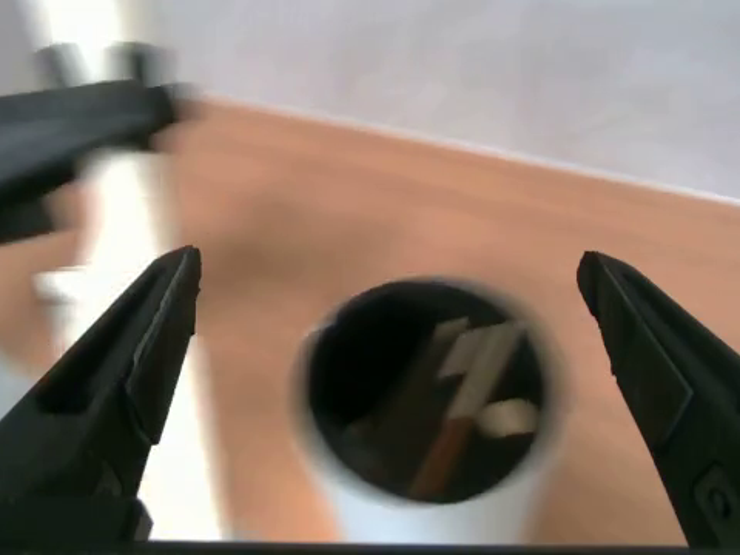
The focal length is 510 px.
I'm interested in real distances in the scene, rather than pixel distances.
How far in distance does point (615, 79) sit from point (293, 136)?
53.2 cm

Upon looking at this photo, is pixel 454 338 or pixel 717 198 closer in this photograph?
pixel 454 338

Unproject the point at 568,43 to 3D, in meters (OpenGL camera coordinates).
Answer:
(0.246, 0.292, -0.634)

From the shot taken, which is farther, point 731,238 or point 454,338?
point 731,238

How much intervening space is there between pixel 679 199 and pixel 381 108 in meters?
0.46

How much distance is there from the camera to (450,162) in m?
0.81

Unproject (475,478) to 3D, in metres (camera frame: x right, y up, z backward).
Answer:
(0.051, -0.099, -0.249)

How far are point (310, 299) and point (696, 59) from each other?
0.53m

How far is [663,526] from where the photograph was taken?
0.41 meters

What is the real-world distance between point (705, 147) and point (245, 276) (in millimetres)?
610

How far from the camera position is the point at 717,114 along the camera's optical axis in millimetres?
612

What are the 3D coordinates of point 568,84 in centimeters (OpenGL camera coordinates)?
(25.9, 25.4, -66.8)

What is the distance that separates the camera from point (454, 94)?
0.76 metres

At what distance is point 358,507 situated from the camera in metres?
0.25

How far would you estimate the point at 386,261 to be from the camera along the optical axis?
660 millimetres

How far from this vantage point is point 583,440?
46.6 centimetres

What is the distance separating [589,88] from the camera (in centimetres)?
65.8

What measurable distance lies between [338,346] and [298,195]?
51.6 centimetres

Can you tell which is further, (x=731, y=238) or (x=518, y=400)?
(x=731, y=238)

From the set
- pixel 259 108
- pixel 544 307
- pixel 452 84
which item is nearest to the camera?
pixel 544 307

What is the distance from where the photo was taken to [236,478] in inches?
18.52

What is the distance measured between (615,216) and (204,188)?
625 millimetres

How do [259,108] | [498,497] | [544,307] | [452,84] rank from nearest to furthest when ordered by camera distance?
[498,497]
[544,307]
[452,84]
[259,108]
